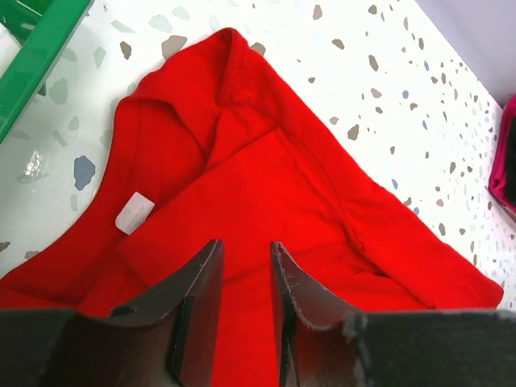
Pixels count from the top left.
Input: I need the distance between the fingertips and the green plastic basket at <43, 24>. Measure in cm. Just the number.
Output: 13.5
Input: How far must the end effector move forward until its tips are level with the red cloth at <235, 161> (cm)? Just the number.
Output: 10.5
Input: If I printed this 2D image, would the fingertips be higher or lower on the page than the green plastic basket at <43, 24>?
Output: lower
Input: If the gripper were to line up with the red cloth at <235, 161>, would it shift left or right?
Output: left
